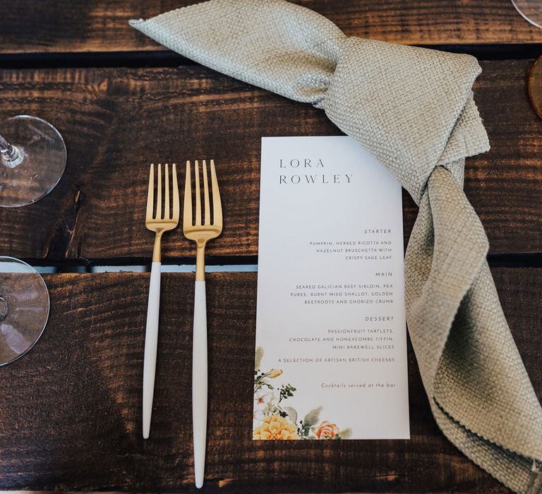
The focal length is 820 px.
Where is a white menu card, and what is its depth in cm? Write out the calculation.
Location: (329, 295)
Edges: (324, 138), (333, 437)
Size in the image = √((333 - 324)² + (437 - 138)²) = 299 px
Physical size ≈ 20.2 cm
Distance from the camera = focal length · physical size / size in the image = 820 · 20.2 / 299 = 55.4 cm
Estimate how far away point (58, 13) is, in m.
0.631
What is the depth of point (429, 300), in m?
0.503
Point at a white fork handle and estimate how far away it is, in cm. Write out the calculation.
Location: (199, 381)
Edges: (199, 488), (200, 281)
Size in the image = √((200 - 199)² + (488 - 281)²) = 207 px
Physical size ≈ 13.7 cm
Distance from the camera = focal length · physical size / size in the image = 820 · 13.7 / 207 = 54.3 cm
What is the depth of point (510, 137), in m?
0.571
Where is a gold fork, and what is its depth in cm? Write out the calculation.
Location: (200, 300)
Edges: (197, 487), (205, 162)
Size in the image = √((205 - 197)² + (487 - 162)²) = 325 px
Physical size ≈ 21.8 cm
Distance from the camera = focal length · physical size / size in the image = 820 · 21.8 / 325 = 55.0 cm
